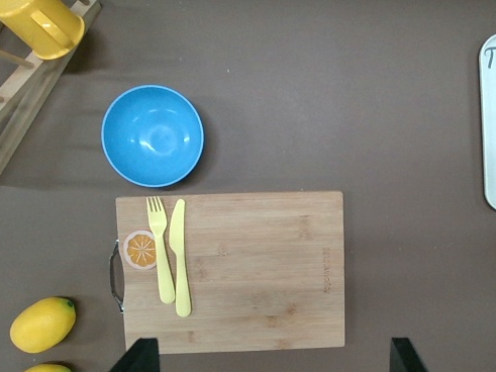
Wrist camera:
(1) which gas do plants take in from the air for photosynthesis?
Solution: carbon dioxide
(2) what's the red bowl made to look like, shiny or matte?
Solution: the bowl is blue, and it looks shiny
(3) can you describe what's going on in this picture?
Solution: a grey-brown surface is seen from above, with a wooden board holding a pale yellow fork and knife near an orange slice design. a bowl sits just above the board, and there are yellow lemon-like fruits at the lower left. a yellow mug on a wooden rack is in the top left corner, and part of a pale tray-like object shows at the right edge.
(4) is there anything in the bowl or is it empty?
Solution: the bowl is empty.
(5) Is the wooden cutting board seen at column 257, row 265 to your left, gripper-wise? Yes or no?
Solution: yes
